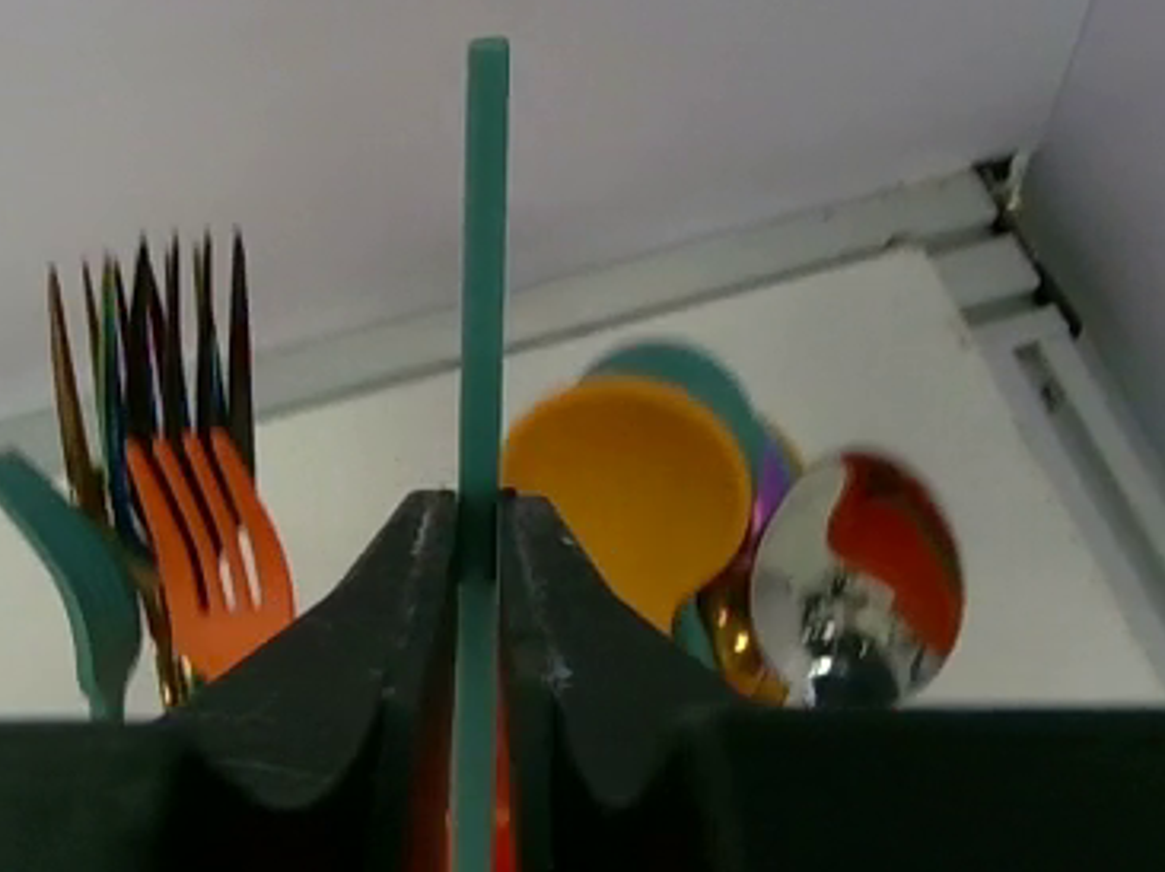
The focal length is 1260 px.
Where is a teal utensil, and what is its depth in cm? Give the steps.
Location: (77, 555)
Edges: (16, 454), (127, 679)
Apparent size = sqrt((127 - 16)**2 + (679 - 454)**2) = 251 px
Physical size ~ 4.4 cm
Depth = focal length * physical size / apparent size = 1260 * 4.4 / 251 = 22.1 cm
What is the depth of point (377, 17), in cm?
31.6
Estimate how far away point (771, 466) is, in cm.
20.9
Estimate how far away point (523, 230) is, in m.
0.40
